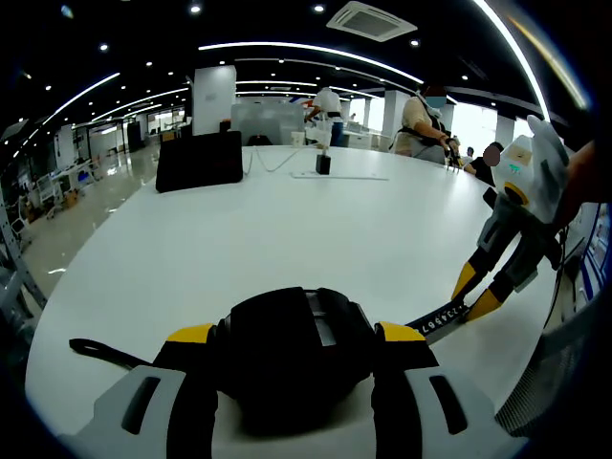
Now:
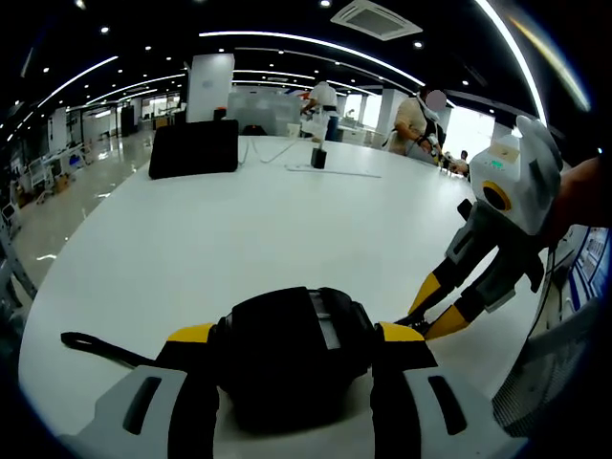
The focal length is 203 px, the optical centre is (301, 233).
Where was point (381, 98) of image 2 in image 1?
[383, 100]
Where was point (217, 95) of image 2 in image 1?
[221, 107]
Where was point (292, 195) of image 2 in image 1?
[298, 202]
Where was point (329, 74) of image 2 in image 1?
[331, 80]
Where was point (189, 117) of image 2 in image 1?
[195, 130]
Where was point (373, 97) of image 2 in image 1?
[376, 100]
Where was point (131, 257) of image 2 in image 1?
[138, 268]
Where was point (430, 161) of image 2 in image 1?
[438, 160]
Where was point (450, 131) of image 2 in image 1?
[455, 128]
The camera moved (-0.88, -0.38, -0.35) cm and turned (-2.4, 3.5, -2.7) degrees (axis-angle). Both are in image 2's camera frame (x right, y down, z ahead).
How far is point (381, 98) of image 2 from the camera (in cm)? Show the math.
Match in image 1: (383, 100)
Lens distortion: too large to triangulate
Depth by eye ≈ 488.3 cm
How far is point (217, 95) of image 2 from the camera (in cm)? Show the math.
Match in image 1: (221, 107)
Lens distortion: too large to triangulate
Depth by eye ≈ 379.9 cm
